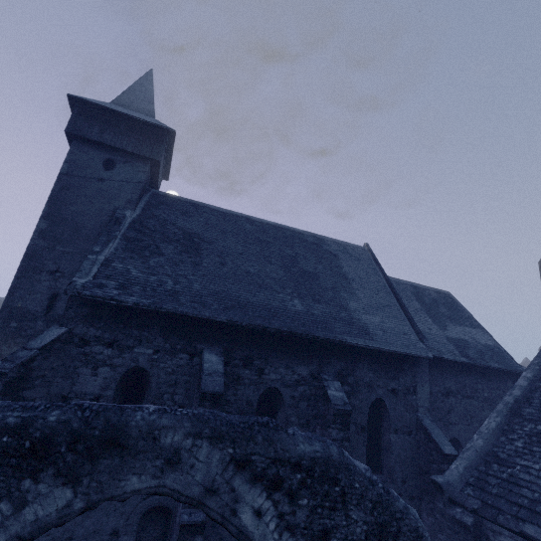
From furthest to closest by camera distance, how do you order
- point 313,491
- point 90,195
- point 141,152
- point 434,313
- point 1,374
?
point 434,313
point 141,152
point 90,195
point 1,374
point 313,491

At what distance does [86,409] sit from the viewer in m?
5.80

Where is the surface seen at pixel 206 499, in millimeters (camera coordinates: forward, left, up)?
(5683, 1107, -3940)

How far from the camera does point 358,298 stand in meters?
14.6

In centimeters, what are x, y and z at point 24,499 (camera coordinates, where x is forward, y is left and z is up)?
(508, 378, -351)

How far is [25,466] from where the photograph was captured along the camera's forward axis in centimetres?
516

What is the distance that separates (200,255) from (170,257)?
123 cm

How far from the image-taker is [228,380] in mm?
10490

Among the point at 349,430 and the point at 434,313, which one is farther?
the point at 434,313

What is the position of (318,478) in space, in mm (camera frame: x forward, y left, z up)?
(6257, -917, -3958)

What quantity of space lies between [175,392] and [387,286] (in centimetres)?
1134

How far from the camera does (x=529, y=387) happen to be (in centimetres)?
1209

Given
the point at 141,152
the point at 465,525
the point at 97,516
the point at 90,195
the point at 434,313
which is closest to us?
the point at 97,516

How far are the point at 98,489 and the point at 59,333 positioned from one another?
5020 millimetres

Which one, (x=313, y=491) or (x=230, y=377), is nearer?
(x=313, y=491)

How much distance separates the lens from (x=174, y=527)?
8.49 metres

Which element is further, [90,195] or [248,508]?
[90,195]

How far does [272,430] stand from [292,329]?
5080 mm

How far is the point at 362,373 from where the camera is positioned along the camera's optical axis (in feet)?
40.1

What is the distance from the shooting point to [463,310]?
1863cm

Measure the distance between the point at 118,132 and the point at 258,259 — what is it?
8.15 metres

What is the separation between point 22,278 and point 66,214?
2786mm

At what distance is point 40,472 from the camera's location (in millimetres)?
5184
